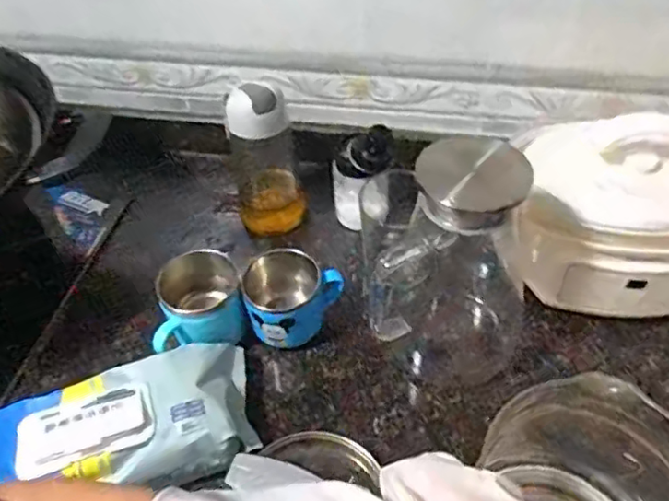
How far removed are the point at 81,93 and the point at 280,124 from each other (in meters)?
0.365

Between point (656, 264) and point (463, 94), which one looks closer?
point (656, 264)

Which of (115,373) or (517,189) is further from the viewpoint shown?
(115,373)

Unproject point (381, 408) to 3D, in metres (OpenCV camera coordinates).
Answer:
(0.048, 0.160, 0.613)

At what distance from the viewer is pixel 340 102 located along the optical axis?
2.566 feet

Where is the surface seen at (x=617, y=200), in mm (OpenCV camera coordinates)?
(282, -50, 601)

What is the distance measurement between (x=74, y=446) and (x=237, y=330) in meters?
0.180

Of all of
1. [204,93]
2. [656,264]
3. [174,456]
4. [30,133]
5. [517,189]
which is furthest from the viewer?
[204,93]

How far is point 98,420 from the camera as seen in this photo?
1.687 feet

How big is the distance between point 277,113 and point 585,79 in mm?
356

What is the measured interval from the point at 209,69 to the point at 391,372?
44.7 centimetres

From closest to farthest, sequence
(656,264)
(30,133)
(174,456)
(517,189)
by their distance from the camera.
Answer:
1. (517,189)
2. (174,456)
3. (656,264)
4. (30,133)

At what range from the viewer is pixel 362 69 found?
29.11 inches

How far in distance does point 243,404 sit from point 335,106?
15.87 inches

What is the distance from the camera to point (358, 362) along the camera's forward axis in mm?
632

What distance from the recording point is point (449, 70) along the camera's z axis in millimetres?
719

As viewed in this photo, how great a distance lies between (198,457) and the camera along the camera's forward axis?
1.701 ft

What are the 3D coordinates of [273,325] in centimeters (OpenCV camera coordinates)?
(-6.1, 7.5, 60.1)

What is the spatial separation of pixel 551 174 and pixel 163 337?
1.377ft

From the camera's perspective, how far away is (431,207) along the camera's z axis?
0.491m

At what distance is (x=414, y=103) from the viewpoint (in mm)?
766

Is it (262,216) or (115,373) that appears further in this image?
(262,216)

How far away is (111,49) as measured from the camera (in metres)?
0.809
